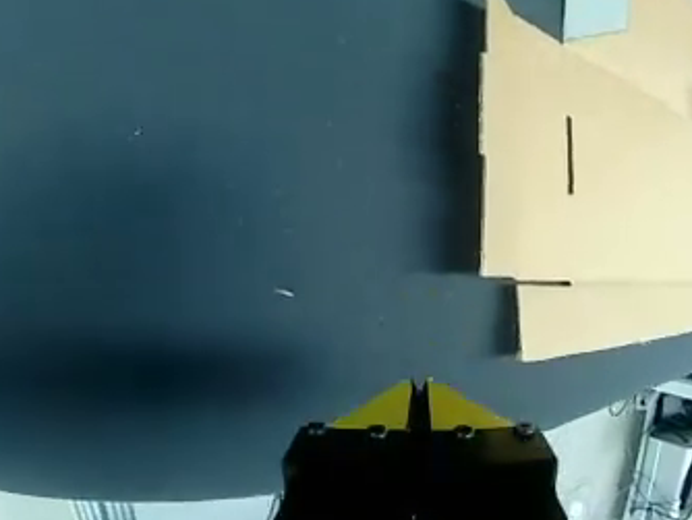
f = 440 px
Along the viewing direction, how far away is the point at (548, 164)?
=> 20.1 centimetres
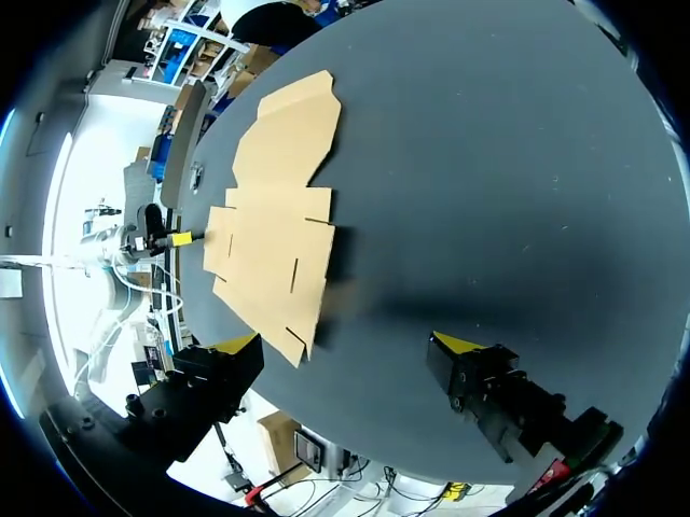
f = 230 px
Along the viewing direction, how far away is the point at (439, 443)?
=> 15.4 centimetres
